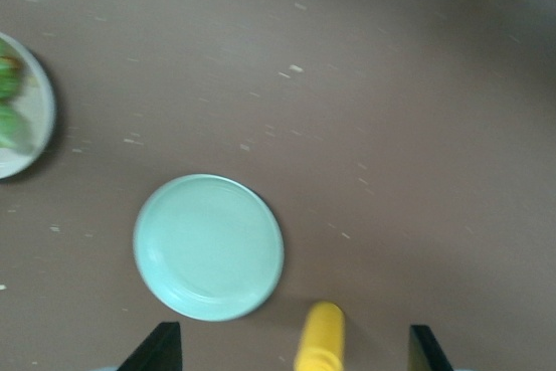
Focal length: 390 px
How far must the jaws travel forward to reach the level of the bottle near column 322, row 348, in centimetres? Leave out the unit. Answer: 23.4
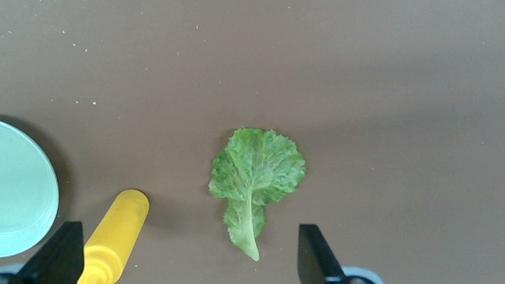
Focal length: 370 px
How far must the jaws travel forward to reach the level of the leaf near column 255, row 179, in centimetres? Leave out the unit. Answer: 29.5
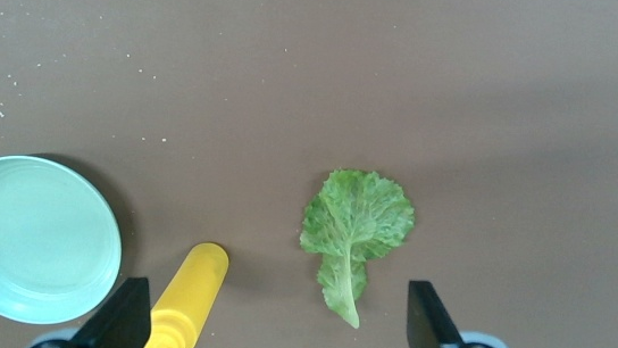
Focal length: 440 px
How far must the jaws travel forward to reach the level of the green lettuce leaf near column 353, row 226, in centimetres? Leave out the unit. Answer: 29.9
